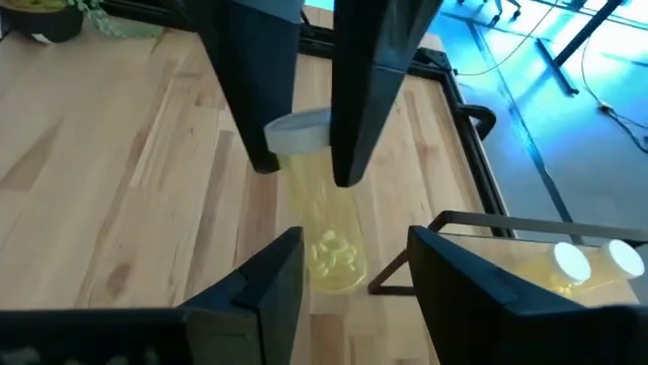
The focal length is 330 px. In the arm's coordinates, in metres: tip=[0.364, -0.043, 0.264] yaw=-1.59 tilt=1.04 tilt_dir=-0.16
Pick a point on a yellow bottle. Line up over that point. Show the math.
Yellow bottle: pixel (322, 217)
Where the gripper would land: (353, 251)
Error right in the picture ≈ -0.014 m
Error up in the picture ≈ 0.006 m
Picture right, in the arm's axes = (cos(yaw), sin(yaw)) = (cos(-1.59), sin(-1.59)) = (-0.019, -1.000)
Picture up, in the arm's axes = (-sin(yaw), cos(yaw)) = (1.000, -0.019)
Move = error right * picture right + error up * picture up = -0.014 * (-0.019, -1.000) + 0.006 * (1.000, -0.019) = (0.006, 0.014) m
New position = tip + move = (0.364, -0.043) + (0.006, 0.014) = (0.370, -0.029) m
Distance to move = sqrt(0.006^2 + 0.014^2) = 0.015 m
Lined up before the move (within 0.02 m)? 0.015 < 0.02, so yes
